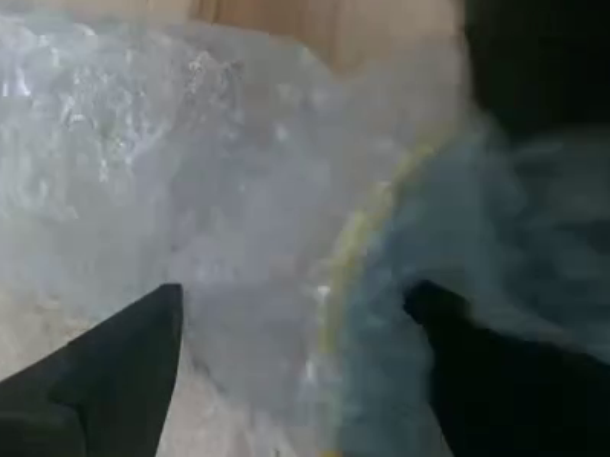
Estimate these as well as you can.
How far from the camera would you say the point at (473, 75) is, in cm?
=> 7.0 centimeters
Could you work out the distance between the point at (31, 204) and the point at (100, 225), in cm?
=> 2.3 centimeters
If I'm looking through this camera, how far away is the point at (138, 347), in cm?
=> 7.2 centimeters
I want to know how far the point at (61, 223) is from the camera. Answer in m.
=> 0.153 meters
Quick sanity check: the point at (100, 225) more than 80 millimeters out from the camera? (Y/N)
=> Y
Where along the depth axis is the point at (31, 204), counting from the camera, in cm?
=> 15.0 centimeters
